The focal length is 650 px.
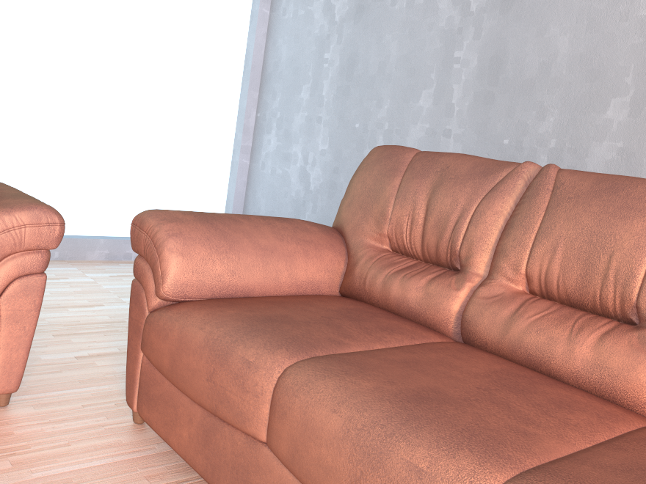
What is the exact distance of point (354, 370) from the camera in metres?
1.39

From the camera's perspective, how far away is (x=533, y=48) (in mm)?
2913

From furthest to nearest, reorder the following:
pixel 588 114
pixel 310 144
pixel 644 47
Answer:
pixel 310 144 > pixel 588 114 > pixel 644 47

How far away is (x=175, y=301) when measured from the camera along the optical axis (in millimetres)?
1860

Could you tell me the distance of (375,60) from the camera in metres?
3.70

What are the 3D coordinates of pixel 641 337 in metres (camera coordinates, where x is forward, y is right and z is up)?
(1.45, 0.72, -0.22)

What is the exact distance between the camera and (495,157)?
10.0ft

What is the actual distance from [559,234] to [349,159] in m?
2.28

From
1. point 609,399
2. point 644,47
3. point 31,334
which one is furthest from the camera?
point 644,47

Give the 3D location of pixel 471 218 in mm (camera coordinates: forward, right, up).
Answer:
(1899, 437, 68)

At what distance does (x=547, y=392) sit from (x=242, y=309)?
0.80 m

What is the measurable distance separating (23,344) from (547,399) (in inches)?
58.6

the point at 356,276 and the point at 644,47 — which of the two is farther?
the point at 644,47

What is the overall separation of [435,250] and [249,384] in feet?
2.59

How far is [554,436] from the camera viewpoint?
120 cm

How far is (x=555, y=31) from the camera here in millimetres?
2829

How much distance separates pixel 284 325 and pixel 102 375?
1013mm

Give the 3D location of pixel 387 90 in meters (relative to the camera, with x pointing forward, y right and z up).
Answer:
(3.62, 0.36, 0.85)

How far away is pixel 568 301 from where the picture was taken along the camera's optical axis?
167 cm

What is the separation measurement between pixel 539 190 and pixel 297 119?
8.71ft

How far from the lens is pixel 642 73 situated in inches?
99.6

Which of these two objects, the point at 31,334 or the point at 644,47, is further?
the point at 644,47

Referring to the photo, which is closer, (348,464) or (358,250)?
(348,464)
